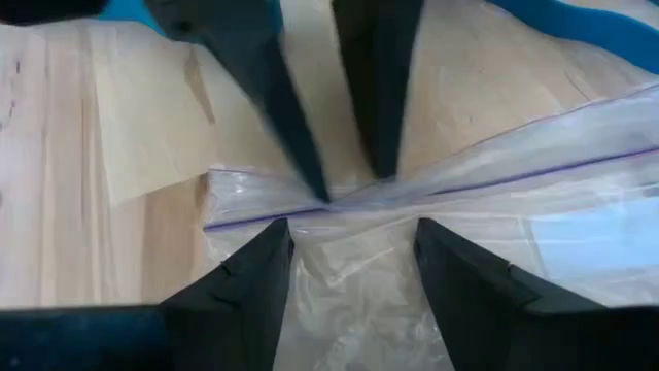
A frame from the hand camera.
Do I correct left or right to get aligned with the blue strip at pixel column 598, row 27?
right
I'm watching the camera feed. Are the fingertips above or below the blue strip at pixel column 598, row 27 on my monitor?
below
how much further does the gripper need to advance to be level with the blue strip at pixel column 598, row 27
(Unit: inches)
2.4 inches
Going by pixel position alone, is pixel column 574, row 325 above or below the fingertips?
below
